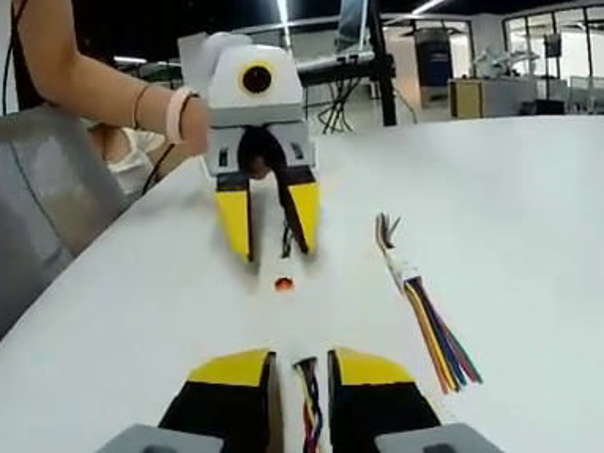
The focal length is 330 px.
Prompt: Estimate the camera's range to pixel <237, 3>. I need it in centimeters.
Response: Close to 418.3 centimeters.

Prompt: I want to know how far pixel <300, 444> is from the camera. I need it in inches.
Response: 3.9 inches or so.

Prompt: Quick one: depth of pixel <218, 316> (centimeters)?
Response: Estimated at 17.1 centimeters.

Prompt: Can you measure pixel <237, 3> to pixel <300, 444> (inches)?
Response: 214.6 inches or so.

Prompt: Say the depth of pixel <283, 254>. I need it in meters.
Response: It's about 0.223 meters away.

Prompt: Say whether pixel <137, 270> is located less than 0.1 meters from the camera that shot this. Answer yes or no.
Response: No

